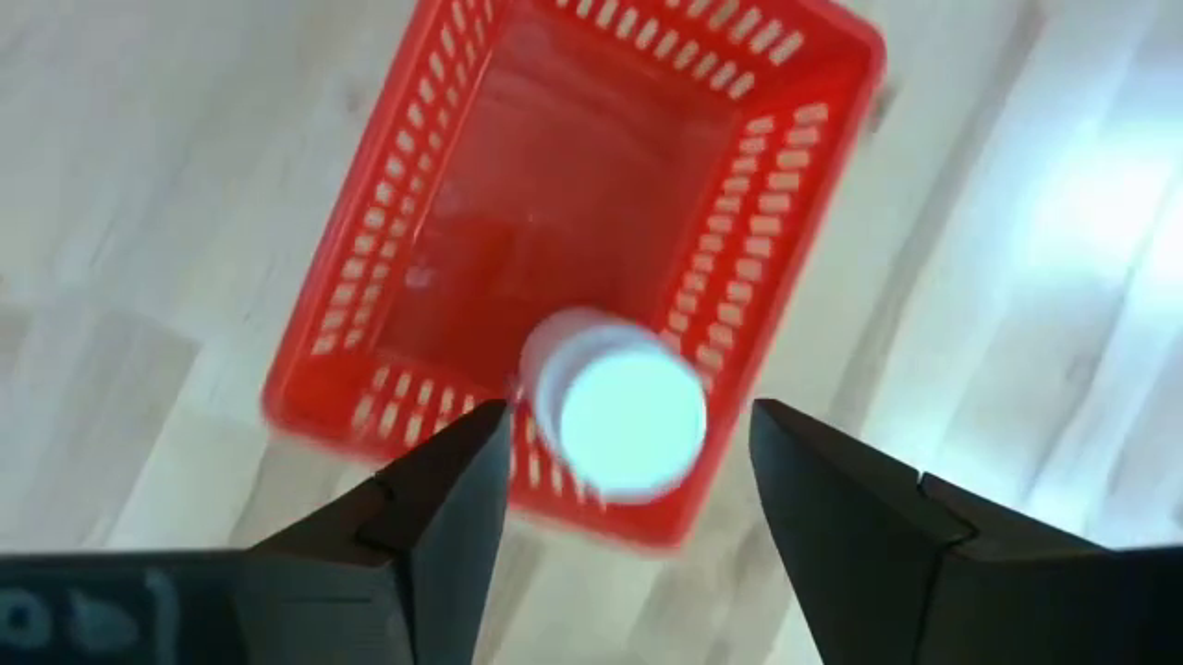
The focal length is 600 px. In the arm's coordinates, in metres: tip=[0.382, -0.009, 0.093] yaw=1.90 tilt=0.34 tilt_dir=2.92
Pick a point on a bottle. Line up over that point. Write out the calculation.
Bottle: at (616, 411)
Going straight down, the gripper lands at: (612, 404)
Error right in the picture ≈ 0.001 m
Error up in the picture ≈ -0.001 m
Picture right, in the arm's axes = (cos(yaw), sin(yaw)) = (cos(1.90), sin(1.90)) = (-0.323, 0.946)
Picture up, in the arm's axes = (-sin(yaw), cos(yaw)) = (-0.946, -0.323)
Move = error right · picture right + error up · picture up = 0.001 · (-0.323, 0.946) + (-0.001) · (-0.946, -0.323) = (0.001, 0.001) m
New position = tip + move = (0.382, -0.009) + (0.001, 0.001) = (0.383, -0.008) m
Length of the move = √(0.001² + 0.001²) = 0.001 m
Lined up to begin with (within 0.02 m)? 0.001 < 0.02, so yes
